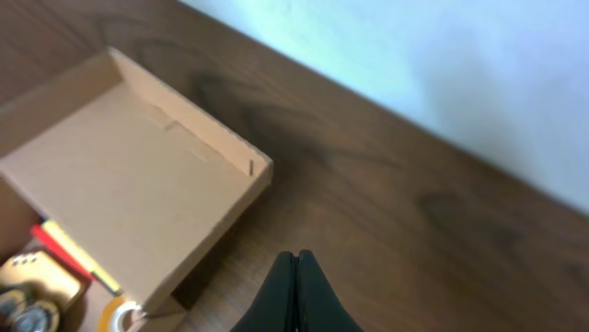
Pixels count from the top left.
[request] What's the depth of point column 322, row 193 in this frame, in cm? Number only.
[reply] 34.7
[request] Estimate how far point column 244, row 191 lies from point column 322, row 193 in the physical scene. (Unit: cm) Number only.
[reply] 12.7
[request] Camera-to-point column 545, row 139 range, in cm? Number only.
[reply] 30.3
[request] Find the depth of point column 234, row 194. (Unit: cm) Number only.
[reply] 25.1
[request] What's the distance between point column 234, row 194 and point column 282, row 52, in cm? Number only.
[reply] 26.2
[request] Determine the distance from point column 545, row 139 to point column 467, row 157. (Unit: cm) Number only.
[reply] 7.8
